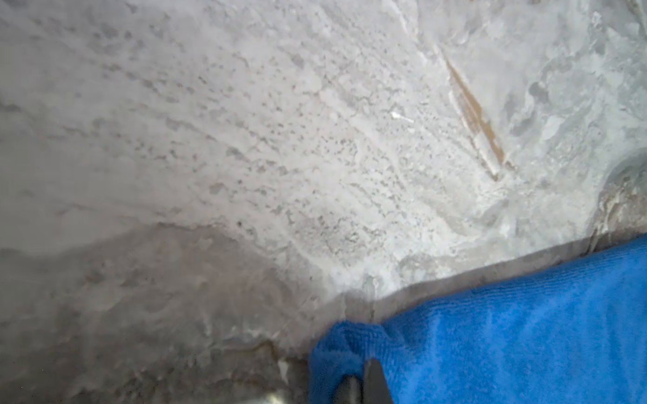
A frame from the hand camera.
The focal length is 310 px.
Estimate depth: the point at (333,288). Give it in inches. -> 4.2 in
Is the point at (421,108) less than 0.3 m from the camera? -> Yes
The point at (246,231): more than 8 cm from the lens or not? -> Yes
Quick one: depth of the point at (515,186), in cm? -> 13.2 cm
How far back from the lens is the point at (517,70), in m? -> 0.129 m
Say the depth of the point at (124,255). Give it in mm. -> 87 mm
